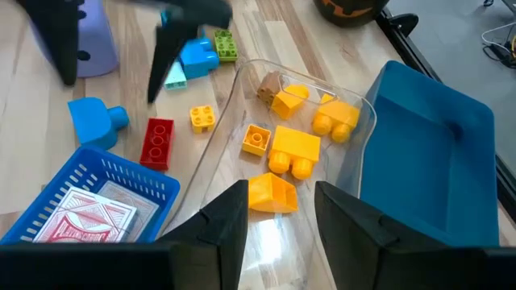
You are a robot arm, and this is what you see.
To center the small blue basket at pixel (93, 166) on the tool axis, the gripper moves 191 mm left and 64 mm down.
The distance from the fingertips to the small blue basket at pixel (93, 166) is 260 mm.
